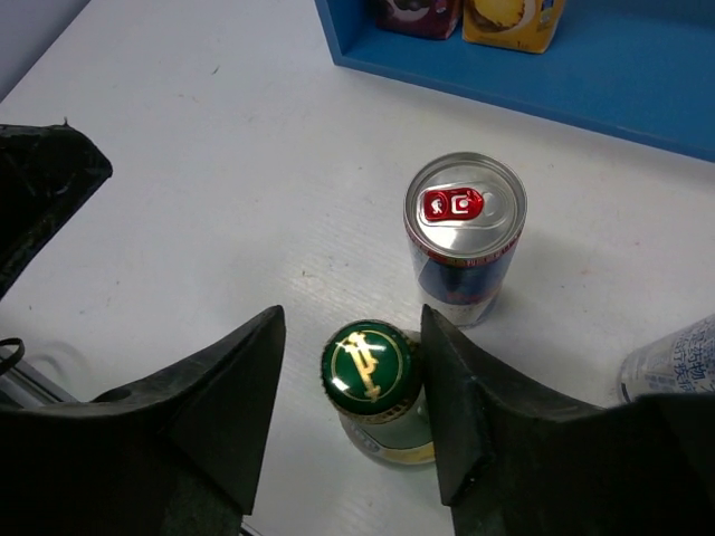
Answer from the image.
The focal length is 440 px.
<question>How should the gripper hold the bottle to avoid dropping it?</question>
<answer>Grip it firmly from both sides and keep it upright.</answer>
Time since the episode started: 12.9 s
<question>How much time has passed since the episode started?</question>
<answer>12.9 seconds have passed since the episode started.</answer>
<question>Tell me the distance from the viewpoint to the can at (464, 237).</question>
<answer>It's 18.3 centimeters away.</answer>
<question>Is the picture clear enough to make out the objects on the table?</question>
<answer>Yes, it's reasonably clear.</answer>
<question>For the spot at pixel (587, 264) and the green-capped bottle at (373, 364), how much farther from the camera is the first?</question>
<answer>That's about 18.6 centimeters.</answer>
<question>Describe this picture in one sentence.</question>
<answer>A black gripper reaches around a bottle with a green and gold cap on a white table, with a can standing behind it, another can-like item at the right and a blue tray holding small cartons at the top.</answer>
